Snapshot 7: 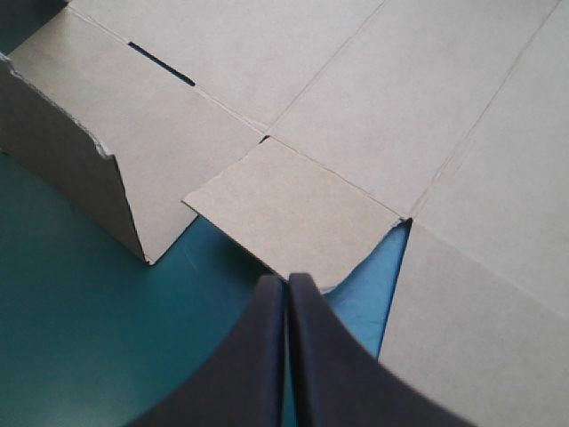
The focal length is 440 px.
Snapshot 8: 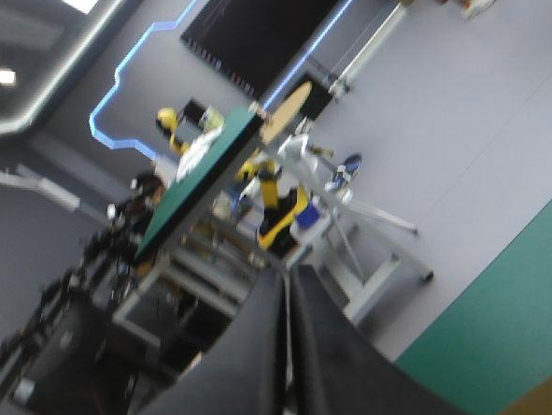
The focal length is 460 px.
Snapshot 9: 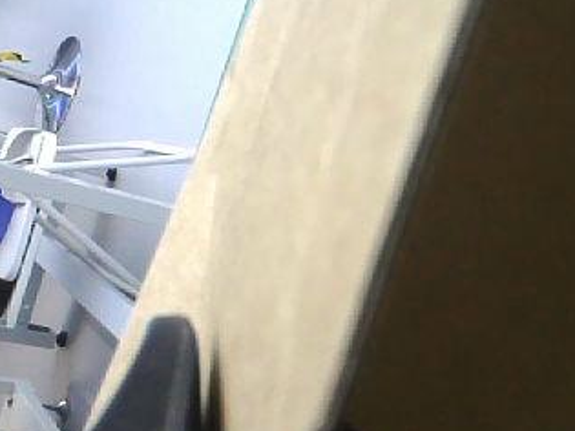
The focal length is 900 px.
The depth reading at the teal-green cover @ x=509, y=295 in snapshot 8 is 64 cm.
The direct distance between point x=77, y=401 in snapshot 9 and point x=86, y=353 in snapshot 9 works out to 15 cm.
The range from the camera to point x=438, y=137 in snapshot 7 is 24 cm.
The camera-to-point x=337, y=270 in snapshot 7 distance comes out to 20 cm.
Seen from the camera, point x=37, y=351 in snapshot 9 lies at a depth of 329 cm.
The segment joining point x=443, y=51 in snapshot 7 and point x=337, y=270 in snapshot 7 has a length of 16 cm.
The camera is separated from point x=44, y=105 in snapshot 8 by 442 cm.
